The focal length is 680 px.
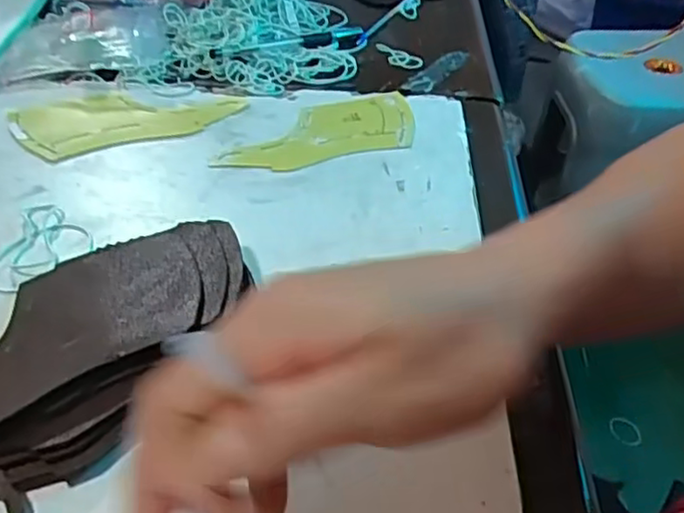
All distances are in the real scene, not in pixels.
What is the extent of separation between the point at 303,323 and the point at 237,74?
39.0cm

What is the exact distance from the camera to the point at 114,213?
0.41 m

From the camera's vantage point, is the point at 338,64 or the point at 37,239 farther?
the point at 338,64

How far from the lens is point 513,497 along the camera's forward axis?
267mm

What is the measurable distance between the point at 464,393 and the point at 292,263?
209 millimetres

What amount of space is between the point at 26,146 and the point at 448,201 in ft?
0.92

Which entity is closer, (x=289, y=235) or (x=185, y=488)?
(x=185, y=488)

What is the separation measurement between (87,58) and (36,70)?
42 millimetres

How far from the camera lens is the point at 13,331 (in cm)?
30.8

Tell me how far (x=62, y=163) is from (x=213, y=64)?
155mm

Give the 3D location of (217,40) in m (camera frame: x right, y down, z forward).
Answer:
(-0.103, -0.179, 0.565)

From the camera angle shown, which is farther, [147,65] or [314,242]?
[147,65]

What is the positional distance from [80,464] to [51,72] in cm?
34.7

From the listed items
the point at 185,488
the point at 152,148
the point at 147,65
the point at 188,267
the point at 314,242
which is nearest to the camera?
the point at 185,488

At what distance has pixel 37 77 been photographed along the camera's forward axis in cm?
52.7

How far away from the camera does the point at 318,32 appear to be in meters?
0.60

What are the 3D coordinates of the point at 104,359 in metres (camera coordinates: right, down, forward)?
(-0.102, 0.044, 0.297)

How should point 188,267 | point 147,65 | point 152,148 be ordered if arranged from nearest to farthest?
point 188,267 < point 152,148 < point 147,65

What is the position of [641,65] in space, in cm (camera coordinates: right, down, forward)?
(54.2, -34.5, 120.3)

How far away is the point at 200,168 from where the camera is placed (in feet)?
1.45

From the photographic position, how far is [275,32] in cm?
58.7

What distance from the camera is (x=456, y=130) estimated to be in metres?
0.48

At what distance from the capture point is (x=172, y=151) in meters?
0.46
